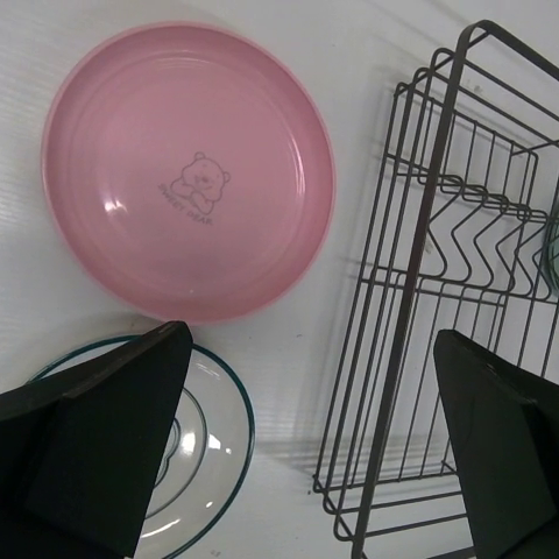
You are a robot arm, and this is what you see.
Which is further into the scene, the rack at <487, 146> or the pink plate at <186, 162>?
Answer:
the rack
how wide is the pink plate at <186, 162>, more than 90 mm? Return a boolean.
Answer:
true
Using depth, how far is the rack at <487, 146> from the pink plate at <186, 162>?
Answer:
32.2 cm
